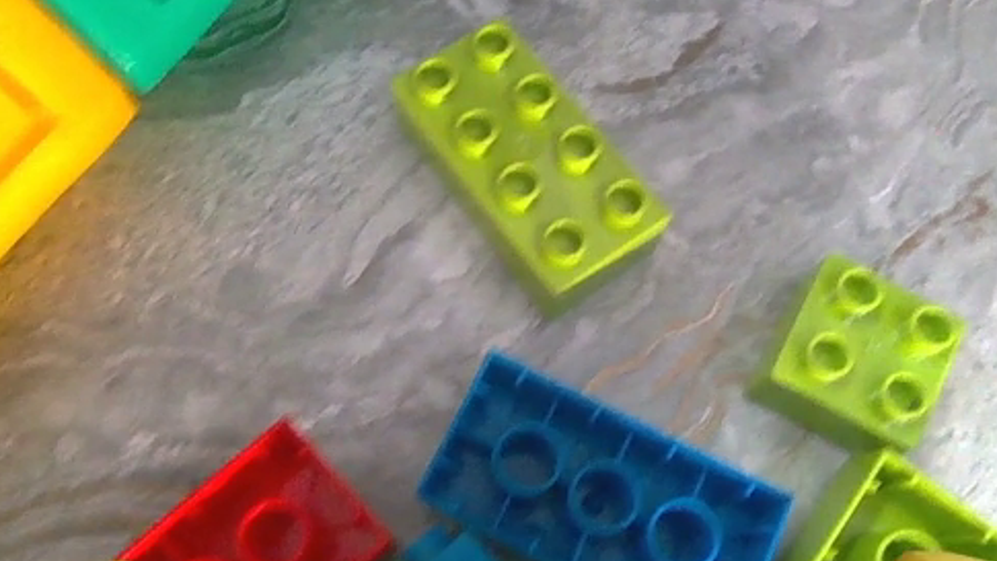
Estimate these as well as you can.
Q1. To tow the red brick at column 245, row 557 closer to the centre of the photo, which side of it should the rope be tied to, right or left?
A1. right

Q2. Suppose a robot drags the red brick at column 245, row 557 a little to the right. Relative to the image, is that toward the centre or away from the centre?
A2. toward the centre

